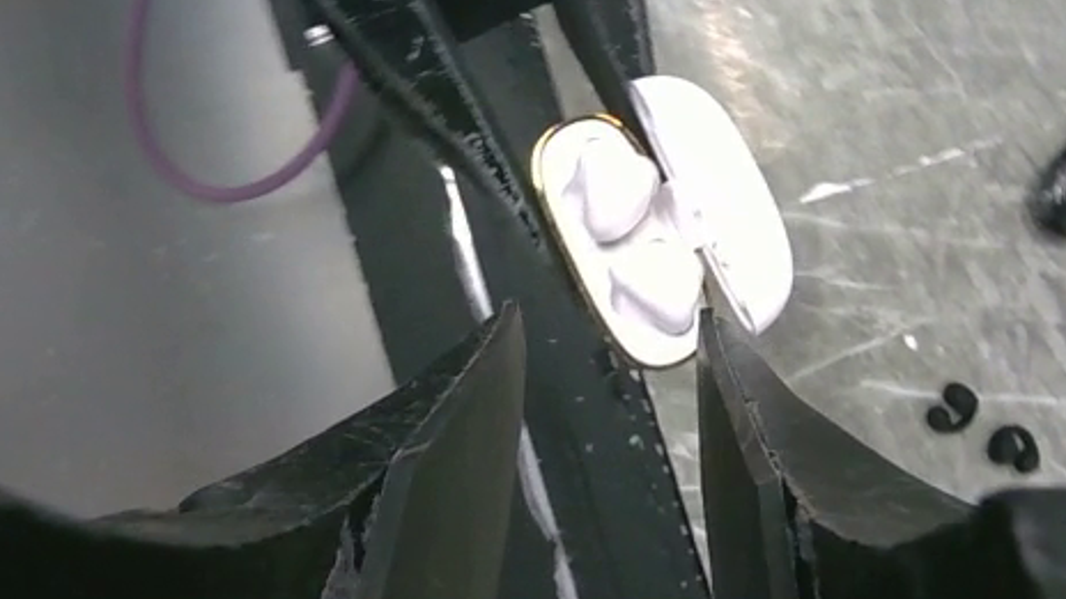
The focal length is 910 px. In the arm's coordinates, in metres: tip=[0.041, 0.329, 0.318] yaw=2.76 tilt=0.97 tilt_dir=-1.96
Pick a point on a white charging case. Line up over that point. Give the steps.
White charging case: at (637, 235)
Where the gripper would land: (608, 333)
Error right in the picture ≈ 0.006 m
Error up in the picture ≈ 0.018 m
Picture right, in the arm's axes = (cos(yaw), sin(yaw)) = (cos(2.76), sin(2.76)) = (-0.928, 0.372)
Picture up, in the arm's axes = (-sin(yaw), cos(yaw)) = (-0.372, -0.928)
Move = error right × picture right + error up × picture up = 0.006 × (-0.928, 0.372) + 0.018 × (-0.372, -0.928) = (-0.012, -0.014) m
Goal = tip + move = (0.041, 0.329) + (-0.012, -0.014) = (0.029, 0.315) m
Length of the move = √((-0.012)² + (-0.014)²) = 0.018 m
Lined up before the move (within 0.02 m)? 0.018 < 0.02, so yes
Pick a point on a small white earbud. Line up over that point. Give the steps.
Small white earbud: at (658, 274)
Where the gripper would land: (608, 333)
Error right in the picture ≈ 0.009 m
Error up in the picture ≈ 0.011 m
Picture right, in the arm's axes = (cos(yaw), sin(yaw)) = (cos(2.76), sin(2.76)) = (-0.928, 0.372)
Picture up, in the arm's axes = (-sin(yaw), cos(yaw)) = (-0.372, -0.928)
Move = error right × picture right + error up × picture up = 0.009 × (-0.928, 0.372) + 0.011 × (-0.372, -0.928) = (-0.012, -0.007) m
Goal = tip + move = (0.041, 0.329) + (-0.012, -0.007) = (0.029, 0.322) m
Length of the move = √((-0.012)² + (-0.007)²) = 0.014 m
Lined up before the move (within 0.02 m)? 0.014 < 0.02, so yes
